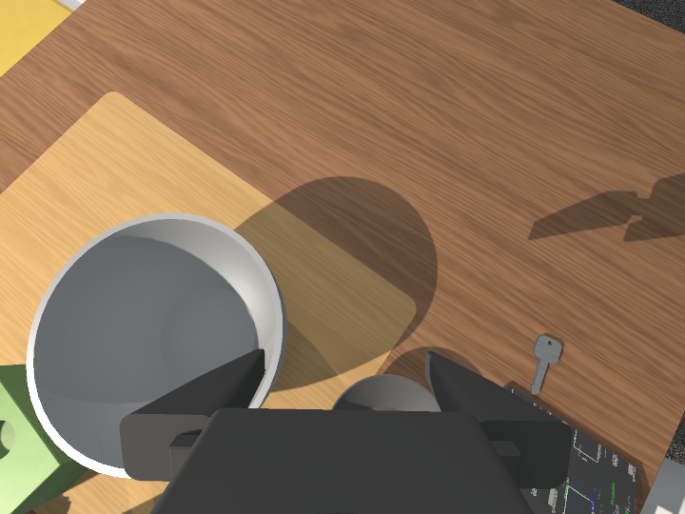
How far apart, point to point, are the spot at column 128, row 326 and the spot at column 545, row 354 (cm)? 37
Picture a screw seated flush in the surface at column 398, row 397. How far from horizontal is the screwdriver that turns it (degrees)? 47
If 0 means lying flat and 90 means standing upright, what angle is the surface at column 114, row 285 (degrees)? 69
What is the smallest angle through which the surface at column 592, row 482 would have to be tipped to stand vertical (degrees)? 68
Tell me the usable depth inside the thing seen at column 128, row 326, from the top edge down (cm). 8
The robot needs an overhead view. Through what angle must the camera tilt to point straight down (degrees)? 14
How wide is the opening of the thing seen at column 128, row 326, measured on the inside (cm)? 16
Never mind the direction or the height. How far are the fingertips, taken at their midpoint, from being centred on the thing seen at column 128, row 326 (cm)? 13
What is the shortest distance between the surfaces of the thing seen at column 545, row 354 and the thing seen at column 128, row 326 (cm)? 22
